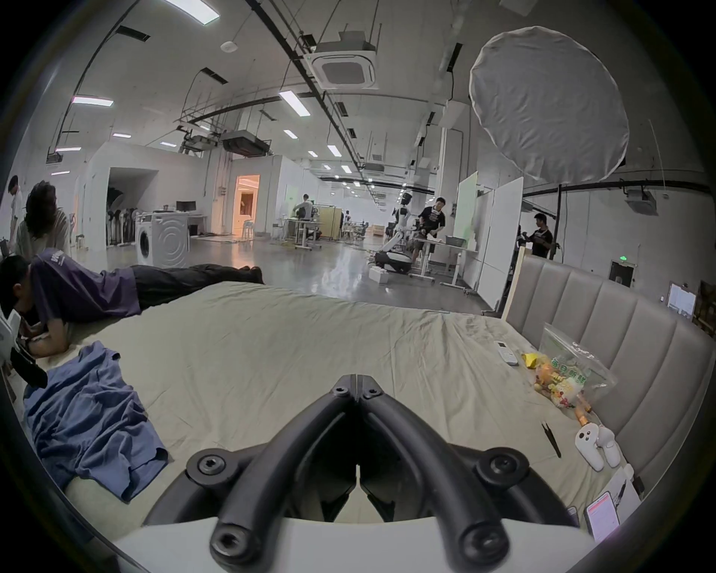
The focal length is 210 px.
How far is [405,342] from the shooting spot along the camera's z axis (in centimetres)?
65.6

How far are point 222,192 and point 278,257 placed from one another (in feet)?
14.836

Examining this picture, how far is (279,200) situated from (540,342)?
7.387 metres

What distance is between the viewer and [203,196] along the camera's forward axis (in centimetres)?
556.7

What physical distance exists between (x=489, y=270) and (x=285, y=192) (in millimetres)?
6597

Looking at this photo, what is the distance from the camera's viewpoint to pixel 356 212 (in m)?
6.949

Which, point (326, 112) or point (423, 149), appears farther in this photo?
point (423, 149)

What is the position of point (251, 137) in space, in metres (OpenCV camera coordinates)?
(-3.311, -4.653, 4.964)

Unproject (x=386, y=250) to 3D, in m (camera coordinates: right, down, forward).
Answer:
(0.543, -0.701, 4.029)

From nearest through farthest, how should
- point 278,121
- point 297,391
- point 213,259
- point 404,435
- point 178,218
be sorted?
point 404,435 → point 297,391 → point 178,218 → point 213,259 → point 278,121

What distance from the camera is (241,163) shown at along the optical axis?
597.2cm

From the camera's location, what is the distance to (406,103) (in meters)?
4.633

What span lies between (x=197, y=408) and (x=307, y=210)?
6352 mm

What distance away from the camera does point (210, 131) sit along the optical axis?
4.583 m

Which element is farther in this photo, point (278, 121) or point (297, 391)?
point (278, 121)

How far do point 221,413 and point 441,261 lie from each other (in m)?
5.356

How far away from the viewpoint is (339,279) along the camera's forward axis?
3.195m

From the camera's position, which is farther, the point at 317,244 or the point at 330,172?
the point at 330,172

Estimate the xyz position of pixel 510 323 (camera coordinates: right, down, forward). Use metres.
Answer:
(0.737, 0.180, 0.848)

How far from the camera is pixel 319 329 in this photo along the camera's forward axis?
66.6 centimetres

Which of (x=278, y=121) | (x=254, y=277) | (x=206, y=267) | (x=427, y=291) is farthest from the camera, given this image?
(x=278, y=121)

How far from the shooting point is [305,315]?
0.750 metres

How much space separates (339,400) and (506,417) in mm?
495
